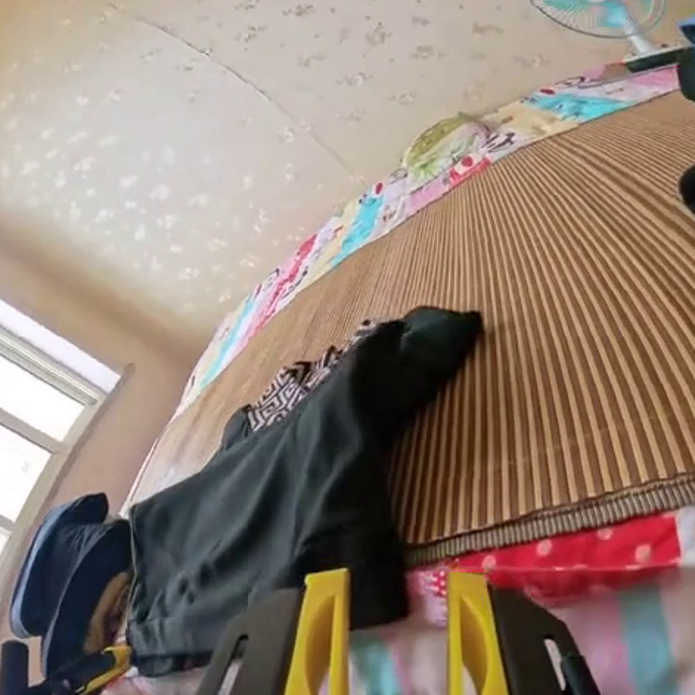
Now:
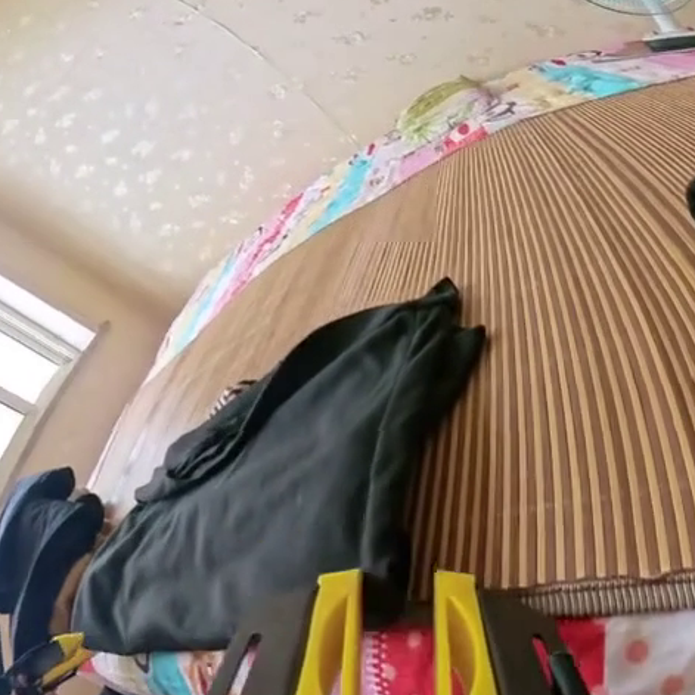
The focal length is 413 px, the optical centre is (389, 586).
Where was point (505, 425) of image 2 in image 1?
[549, 382]
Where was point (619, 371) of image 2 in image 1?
[643, 329]
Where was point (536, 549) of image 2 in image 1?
[596, 469]
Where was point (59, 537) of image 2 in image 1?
[94, 558]
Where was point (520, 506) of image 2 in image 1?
[575, 439]
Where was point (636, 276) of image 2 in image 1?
[645, 259]
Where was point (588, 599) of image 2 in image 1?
[652, 500]
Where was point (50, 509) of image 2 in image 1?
[85, 531]
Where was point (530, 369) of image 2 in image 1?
[564, 339]
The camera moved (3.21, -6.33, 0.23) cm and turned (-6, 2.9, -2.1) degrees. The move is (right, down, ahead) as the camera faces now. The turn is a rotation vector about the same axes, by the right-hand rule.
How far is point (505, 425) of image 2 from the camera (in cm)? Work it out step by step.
In image 1: (549, 382)
Lens distortion: too large to triangulate
Depth by eye ≈ 24.5 cm
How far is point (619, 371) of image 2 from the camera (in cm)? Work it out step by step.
In image 1: (643, 329)
Lens distortion: too large to triangulate
Depth by eye ≈ 21.0 cm
